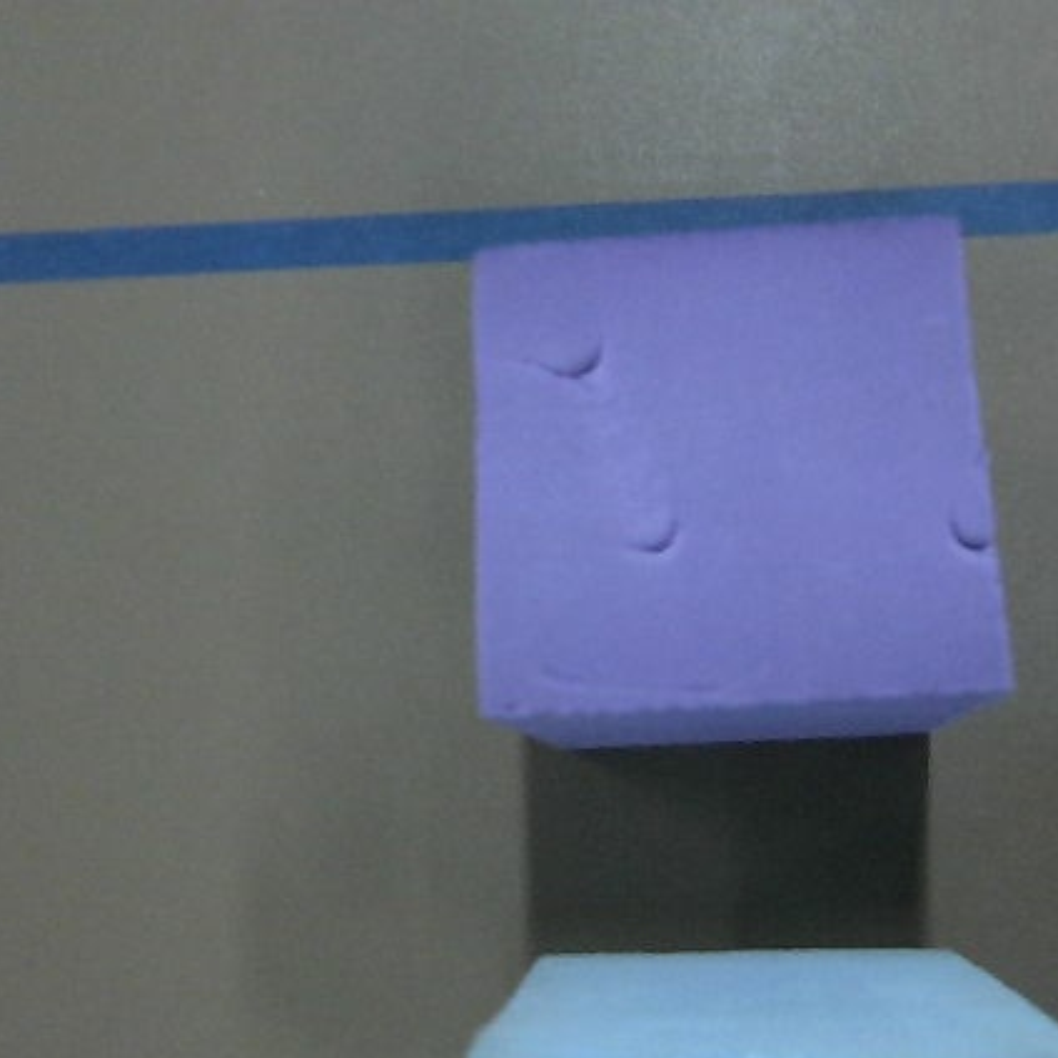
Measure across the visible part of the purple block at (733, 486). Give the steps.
Real size ≈ 6.4 cm
Edge pixels: (477, 504), (988, 470)
Size in pixels = √((988 − 477)² + (504 − 470)²) = 512 px
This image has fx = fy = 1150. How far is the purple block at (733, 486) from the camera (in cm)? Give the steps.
Distance = focal length × real size / size in pixels = 1150 × 6.4 / 512 = 14.4 cm
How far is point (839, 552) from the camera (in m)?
0.142
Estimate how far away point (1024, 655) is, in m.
0.199
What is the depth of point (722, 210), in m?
0.217
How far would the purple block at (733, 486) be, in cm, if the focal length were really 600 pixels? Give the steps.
Distance = focal length × real size / size in pixels = 600 × 6.4 / 512 = 7.5 cm
